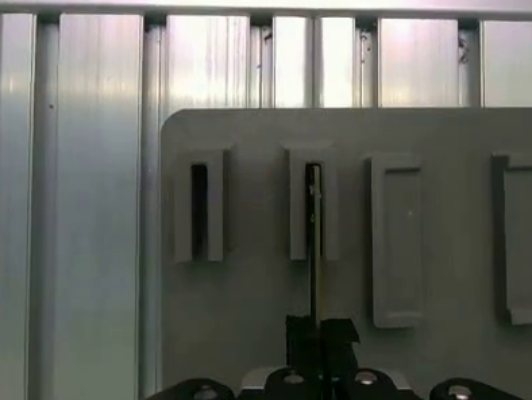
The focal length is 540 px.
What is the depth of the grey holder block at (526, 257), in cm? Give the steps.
Physical size ≈ 5.8 cm
Edge pixels: (523, 155), (529, 323)
Apparent size = √((529 - 523)² + (323 - 155)²) = 168 px
Depth = focal length × physical size / apparent size = 540 × 5.8 / 168 = 18.6 cm
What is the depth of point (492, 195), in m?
0.194
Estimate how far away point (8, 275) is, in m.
0.194
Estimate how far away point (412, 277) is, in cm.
18.3
